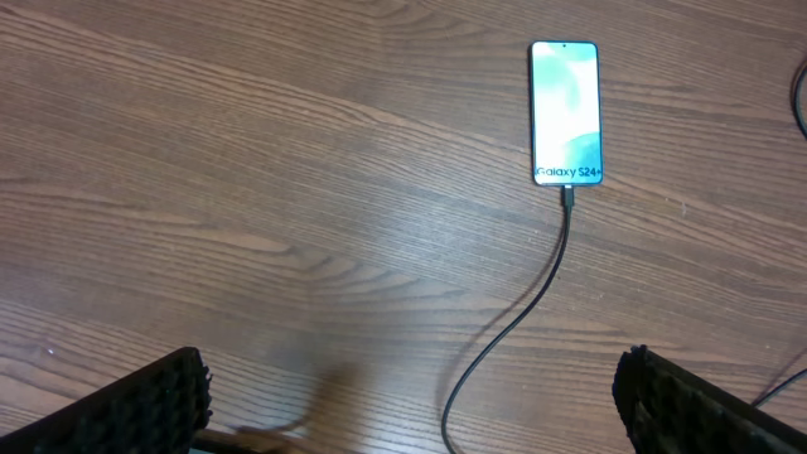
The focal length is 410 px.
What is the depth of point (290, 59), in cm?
42.7
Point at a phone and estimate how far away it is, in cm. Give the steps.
Position in the image: (564, 62)
Endpoints: (563, 42), (568, 185)
Span in the image = √((568 − 563)² + (185 − 42)²) = 143 px
Actual span ≈ 15.4 cm
Depth = focal length × actual span / span in the image = 410 × 15.4 / 143 = 44.2 cm
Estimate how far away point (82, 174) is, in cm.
40.5
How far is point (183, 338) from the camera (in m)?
0.402
